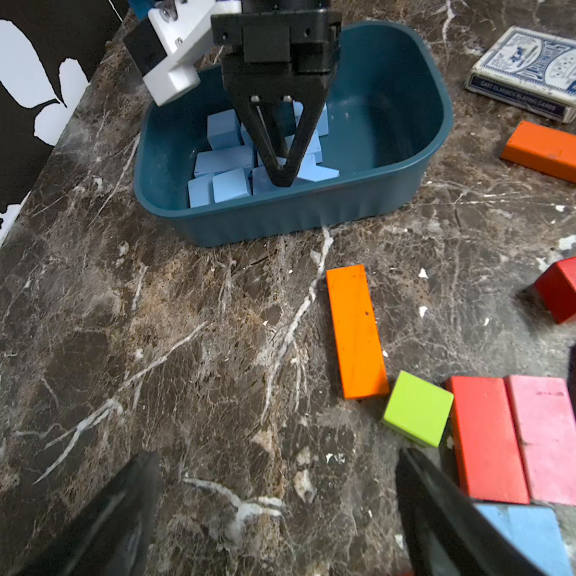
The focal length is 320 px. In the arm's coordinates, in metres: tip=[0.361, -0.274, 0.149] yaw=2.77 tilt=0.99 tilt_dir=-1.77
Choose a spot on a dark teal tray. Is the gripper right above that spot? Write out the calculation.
Dark teal tray: pixel (390, 106)
Going straight down, the gripper lands at: (324, 463)
Error right in the image ≈ 0.087 m
Error up in the image ≈ 0.283 m
Image right, in the arm's axes = (cos(yaw), sin(yaw)) = (cos(2.77), sin(2.77)) = (-0.932, 0.363)
Image up, in the arm's axes = (-sin(yaw), cos(yaw)) = (-0.363, -0.932)
Move = error right · image right + error up · image up = 0.087 · (-0.932, 0.363) + 0.283 · (-0.363, -0.932) = (-0.184, -0.232) m
Goal = tip + move = (0.361, -0.274) + (-0.184, -0.232) = (0.177, -0.506) m
Length of the move = √((-0.184)² + (-0.232)²) = 0.296 m
Lined up (within 0.02 m)? 0.296 ≥ 0.02, so no
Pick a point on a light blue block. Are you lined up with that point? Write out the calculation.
Light blue block: pixel (223, 138)
Going straight down, the gripper lands at: (324, 463)
Error right in the image ≈ -0.075 m
Error up in the image ≈ 0.267 m
Image right, in the arm's axes = (cos(yaw), sin(yaw)) = (cos(2.77), sin(2.77)) = (-0.932, 0.363)
Image up, in the arm's axes = (-sin(yaw), cos(yaw)) = (-0.363, -0.932)
Move = error right · image right + error up · image up = -0.075 · (-0.932, 0.363) + 0.267 · (-0.363, -0.932) = (-0.027, -0.276) m
Goal = tip + move = (0.361, -0.274) + (-0.027, -0.276) = (0.334, -0.550) m
Length of the move = √((-0.027)² + (-0.276)²) = 0.277 m
Lined up (within 0.02 m)? 0.277 ≥ 0.02, so no
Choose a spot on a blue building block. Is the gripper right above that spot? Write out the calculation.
Blue building block: pixel (527, 524)
Going straight down, the gripper lands at: (324, 463)
Error right in the image ≈ 0.103 m
Error up in the image ≈ -0.027 m
Image right, in the arm's axes = (cos(yaw), sin(yaw)) = (cos(2.77), sin(2.77)) = (-0.932, 0.363)
Image up, in the arm's axes = (-sin(yaw), cos(yaw)) = (-0.363, -0.932)
Move = error right · image right + error up · image up = 0.103 · (-0.932, 0.363) + (-0.027) · (-0.363, -0.932) = (-0.086, 0.063) m
Goal = tip + move = (0.361, -0.274) + (-0.086, 0.063) = (0.275, -0.211) m
Length of the move = √((-0.086)² + 0.063²) = 0.107 m
Lined up (within 0.02 m)? 0.107 ≥ 0.02, so no
